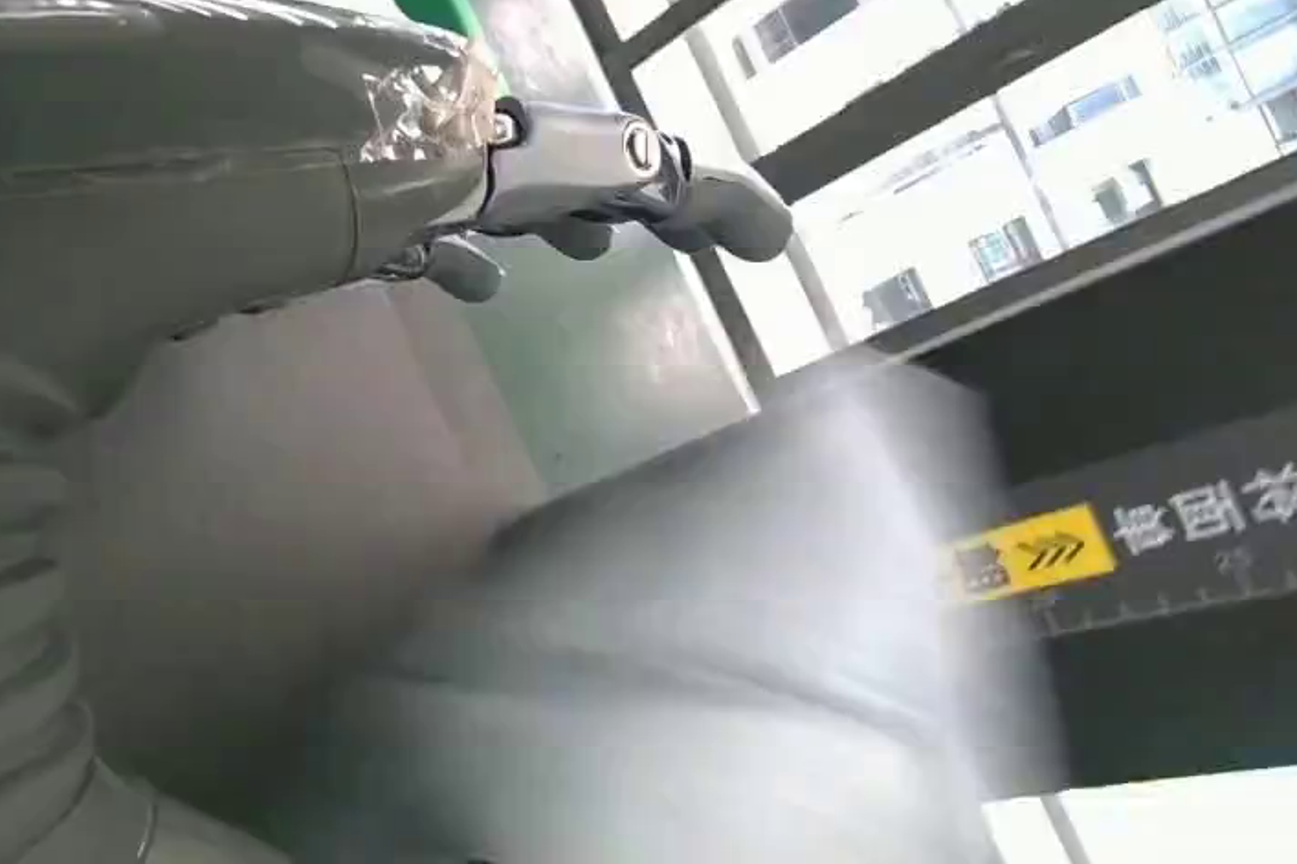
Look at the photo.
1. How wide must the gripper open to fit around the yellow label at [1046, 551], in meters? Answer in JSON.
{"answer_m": 0.021}
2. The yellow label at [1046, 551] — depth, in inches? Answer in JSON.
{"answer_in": 9.0}
